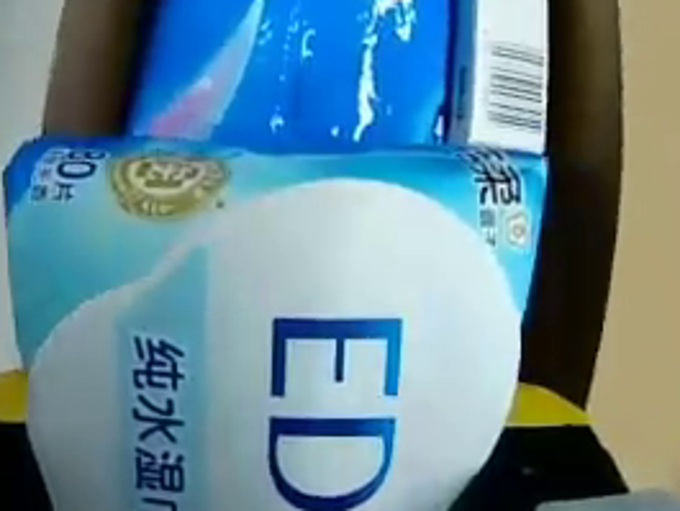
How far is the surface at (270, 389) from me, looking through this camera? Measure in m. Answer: 0.071 m
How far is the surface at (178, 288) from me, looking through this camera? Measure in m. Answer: 0.071 m
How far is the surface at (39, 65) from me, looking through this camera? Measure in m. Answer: 0.184 m
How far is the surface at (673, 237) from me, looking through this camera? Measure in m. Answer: 0.156 m
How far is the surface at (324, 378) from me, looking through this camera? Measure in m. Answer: 0.072 m
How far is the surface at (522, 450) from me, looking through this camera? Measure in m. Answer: 0.082 m
